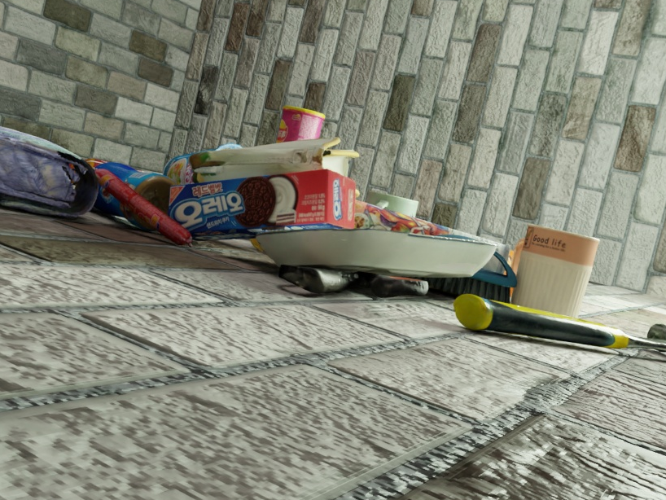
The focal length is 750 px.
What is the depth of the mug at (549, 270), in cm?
90.5
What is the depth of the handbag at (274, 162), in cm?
81.3
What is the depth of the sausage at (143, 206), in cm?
78.6
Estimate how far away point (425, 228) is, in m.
0.930
